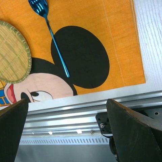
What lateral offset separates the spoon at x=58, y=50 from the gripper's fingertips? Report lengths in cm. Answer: 2.6 to the left
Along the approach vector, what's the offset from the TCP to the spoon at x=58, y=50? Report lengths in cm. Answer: 19.4
